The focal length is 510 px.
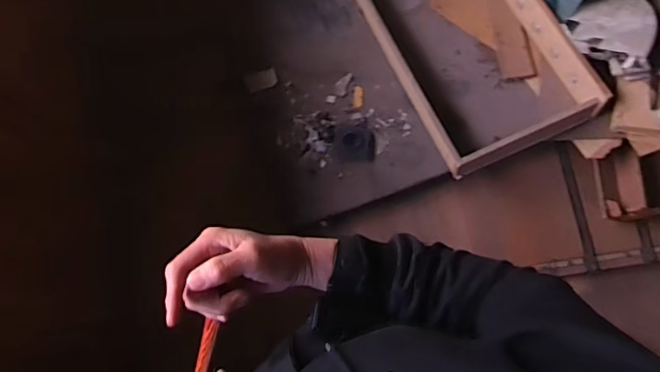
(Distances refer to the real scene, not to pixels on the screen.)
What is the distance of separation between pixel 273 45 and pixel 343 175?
462 mm

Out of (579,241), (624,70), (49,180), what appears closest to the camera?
(49,180)

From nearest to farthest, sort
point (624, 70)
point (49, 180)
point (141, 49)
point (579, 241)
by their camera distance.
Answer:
1. point (49, 180)
2. point (624, 70)
3. point (579, 241)
4. point (141, 49)

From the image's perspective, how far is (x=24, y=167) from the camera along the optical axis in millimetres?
1047

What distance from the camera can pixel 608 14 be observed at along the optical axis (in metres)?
1.24

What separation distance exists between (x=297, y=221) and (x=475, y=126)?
571 mm

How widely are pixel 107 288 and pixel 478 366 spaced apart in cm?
98.2

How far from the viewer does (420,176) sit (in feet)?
4.56

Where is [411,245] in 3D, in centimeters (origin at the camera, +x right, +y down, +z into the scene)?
(7.2, 5.3, 44.7)

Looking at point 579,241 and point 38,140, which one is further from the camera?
point 579,241

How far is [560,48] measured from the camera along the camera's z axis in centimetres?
130.4

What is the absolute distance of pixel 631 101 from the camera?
1235 millimetres

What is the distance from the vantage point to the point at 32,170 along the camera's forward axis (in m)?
1.06

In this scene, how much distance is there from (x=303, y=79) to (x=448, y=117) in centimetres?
43.7

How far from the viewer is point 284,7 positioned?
1.56 m

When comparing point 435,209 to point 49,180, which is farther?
point 435,209

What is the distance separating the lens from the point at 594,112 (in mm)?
1259

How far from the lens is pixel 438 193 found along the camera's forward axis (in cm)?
144.3

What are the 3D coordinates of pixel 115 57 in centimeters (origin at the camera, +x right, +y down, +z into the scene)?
(-61.1, -36.6, 144.2)

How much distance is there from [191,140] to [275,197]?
282 millimetres

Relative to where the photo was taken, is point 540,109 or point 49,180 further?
point 540,109

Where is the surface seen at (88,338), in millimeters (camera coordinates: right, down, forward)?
(-490, 309, 1024)

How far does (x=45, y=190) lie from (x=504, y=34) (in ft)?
4.10
